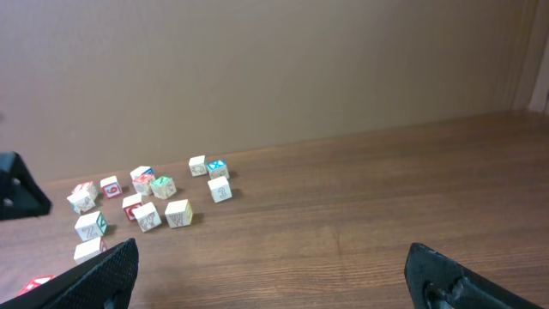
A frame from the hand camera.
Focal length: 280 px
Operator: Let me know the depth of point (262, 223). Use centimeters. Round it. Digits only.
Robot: 40
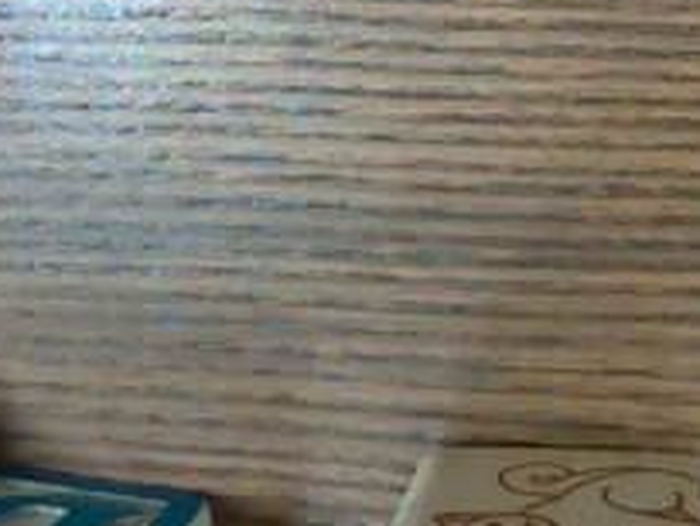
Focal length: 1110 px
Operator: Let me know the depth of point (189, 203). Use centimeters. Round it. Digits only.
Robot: 12
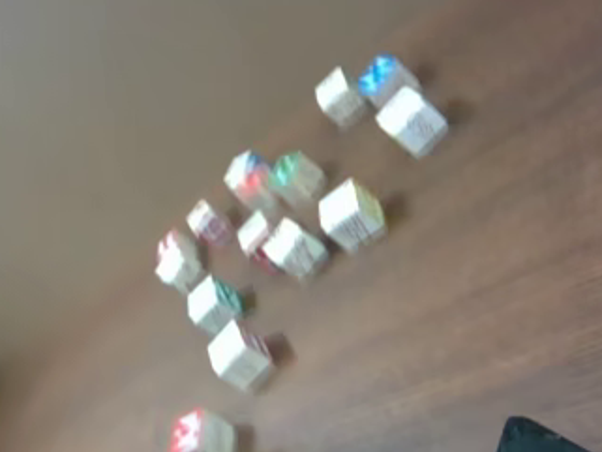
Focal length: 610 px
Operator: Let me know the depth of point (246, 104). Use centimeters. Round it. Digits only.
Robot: 64
